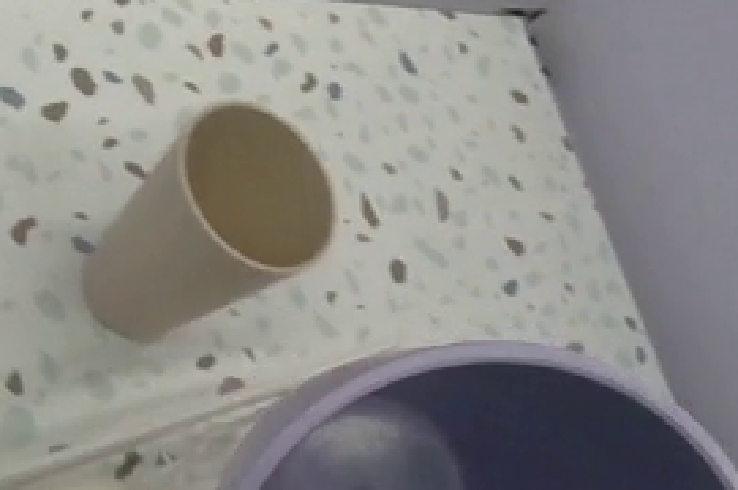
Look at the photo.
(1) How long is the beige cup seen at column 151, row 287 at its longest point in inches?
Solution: 5.5 inches
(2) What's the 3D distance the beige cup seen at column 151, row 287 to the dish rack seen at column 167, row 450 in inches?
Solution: 3.7 inches
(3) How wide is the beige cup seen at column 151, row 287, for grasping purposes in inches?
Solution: 2.8 inches
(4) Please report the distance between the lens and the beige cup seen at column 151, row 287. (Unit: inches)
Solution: 20.4 inches
